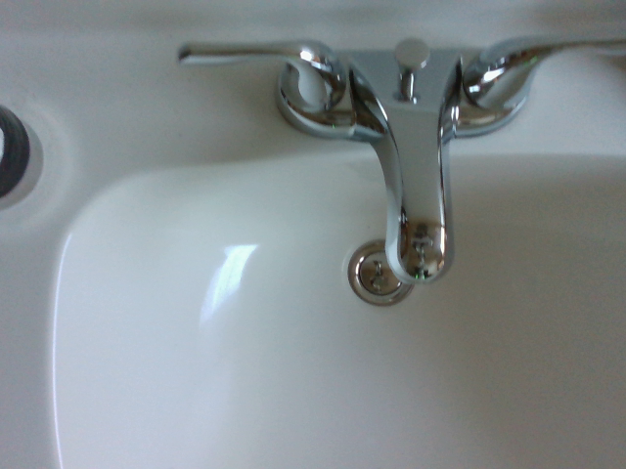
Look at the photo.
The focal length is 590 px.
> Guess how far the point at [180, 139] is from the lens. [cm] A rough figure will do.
Roughly 36 cm.
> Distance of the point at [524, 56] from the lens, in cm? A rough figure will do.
Maybe 32 cm.
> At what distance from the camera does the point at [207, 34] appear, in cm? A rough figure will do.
The point at [207, 34] sits about 37 cm away.
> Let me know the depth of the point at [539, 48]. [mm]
That's 316 mm.
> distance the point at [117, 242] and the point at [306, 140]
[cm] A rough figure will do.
13 cm or so.
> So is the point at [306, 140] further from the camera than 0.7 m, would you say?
No.
